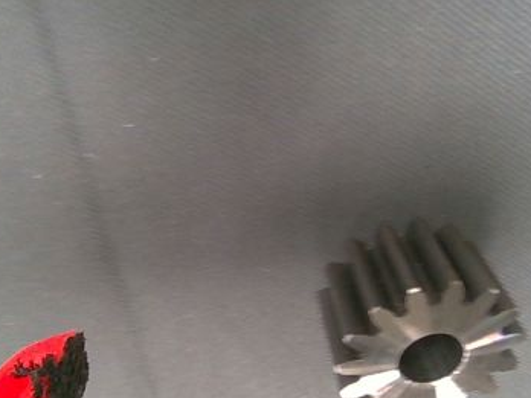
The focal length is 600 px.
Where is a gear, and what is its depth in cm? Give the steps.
Position in the image: (423, 339)
Endpoints: (337, 325), (516, 312)
Span in pixels = √((516 - 337)² + (325 - 312)²) = 179 px
Real span ≈ 3.7 cm
Depth = focal length × real span / span in pixels = 600 × 3.7 / 179 = 12.4 cm
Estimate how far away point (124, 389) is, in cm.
16.0
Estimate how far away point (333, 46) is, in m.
0.117
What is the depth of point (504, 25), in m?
0.118
